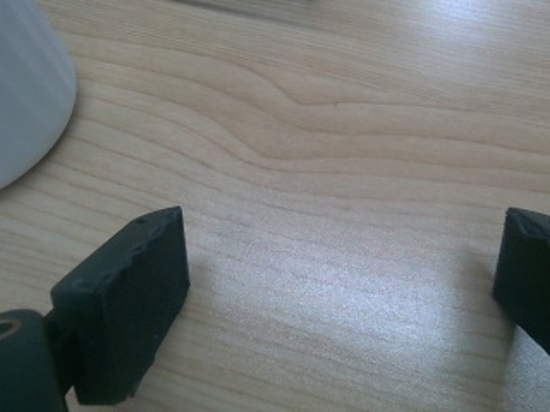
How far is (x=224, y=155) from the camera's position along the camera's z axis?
0.125 meters

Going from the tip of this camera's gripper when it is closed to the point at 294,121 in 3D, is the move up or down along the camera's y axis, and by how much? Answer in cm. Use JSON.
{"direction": "up", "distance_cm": 3.6}

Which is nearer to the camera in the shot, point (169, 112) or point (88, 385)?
point (88, 385)

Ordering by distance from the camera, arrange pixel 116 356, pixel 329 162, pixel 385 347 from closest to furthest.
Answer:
pixel 116 356 < pixel 385 347 < pixel 329 162

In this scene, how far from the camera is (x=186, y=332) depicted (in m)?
0.099

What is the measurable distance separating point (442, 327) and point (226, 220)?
0.220 ft

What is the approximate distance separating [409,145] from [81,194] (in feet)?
0.349

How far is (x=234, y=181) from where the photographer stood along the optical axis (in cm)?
12.0

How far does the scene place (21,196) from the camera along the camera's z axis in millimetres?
123

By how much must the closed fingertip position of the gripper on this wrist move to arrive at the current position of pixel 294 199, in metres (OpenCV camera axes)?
(-0.013, -0.008, 0.004)

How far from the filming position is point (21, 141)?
115mm

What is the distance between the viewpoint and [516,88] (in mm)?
129

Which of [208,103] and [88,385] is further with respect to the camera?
[208,103]

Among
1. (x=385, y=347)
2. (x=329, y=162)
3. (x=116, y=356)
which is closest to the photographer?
(x=116, y=356)

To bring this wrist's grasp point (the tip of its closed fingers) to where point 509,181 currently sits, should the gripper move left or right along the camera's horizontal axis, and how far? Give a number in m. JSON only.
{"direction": "right", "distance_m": 0.055}

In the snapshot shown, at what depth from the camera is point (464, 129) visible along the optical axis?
122 millimetres

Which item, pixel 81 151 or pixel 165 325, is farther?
pixel 81 151

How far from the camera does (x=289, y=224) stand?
11.1cm

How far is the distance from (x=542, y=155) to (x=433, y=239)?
5.1 cm

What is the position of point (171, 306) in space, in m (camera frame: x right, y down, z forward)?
(-0.022, 0.022, 0.082)

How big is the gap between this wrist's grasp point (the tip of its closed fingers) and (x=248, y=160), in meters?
0.037

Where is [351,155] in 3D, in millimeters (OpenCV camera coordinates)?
(25, -17, 121)

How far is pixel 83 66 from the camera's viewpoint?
150mm

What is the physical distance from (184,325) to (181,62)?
0.099 meters

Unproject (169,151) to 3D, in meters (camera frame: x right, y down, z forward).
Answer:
(-0.035, -0.018, 0.127)

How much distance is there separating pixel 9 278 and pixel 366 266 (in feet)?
0.327

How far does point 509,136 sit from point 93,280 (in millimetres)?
128
